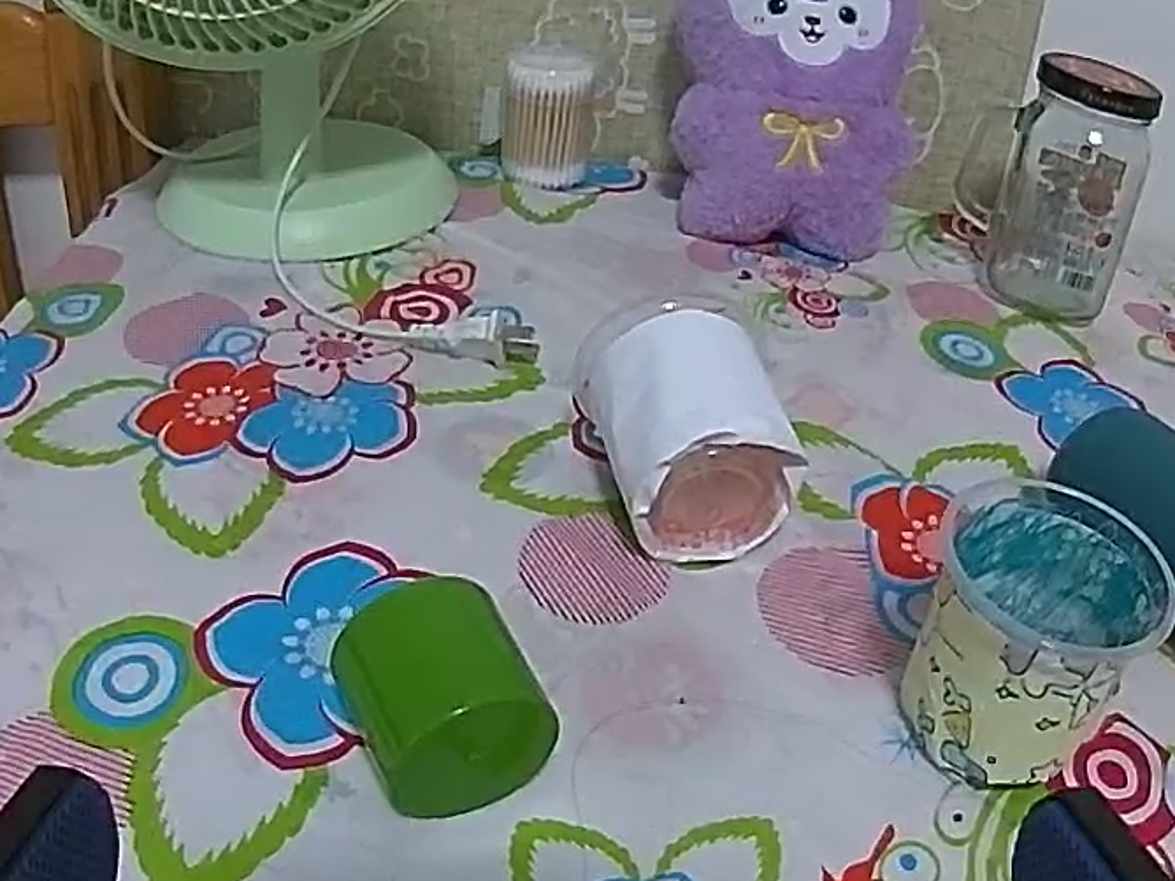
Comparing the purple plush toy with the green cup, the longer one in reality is the purple plush toy.
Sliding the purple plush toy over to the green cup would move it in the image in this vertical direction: down.
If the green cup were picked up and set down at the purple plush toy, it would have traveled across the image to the right.
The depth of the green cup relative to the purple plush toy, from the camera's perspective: closer.
